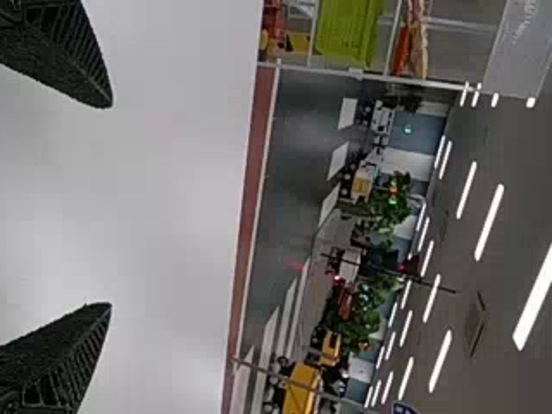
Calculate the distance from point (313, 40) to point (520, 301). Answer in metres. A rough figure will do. Approximately 4.17 metres.
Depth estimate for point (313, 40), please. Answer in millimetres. Somewhere near 1354 millimetres.
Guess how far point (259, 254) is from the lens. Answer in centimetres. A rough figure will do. About 374 centimetres.
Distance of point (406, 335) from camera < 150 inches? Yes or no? No.
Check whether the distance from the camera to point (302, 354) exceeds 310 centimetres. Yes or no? Yes.
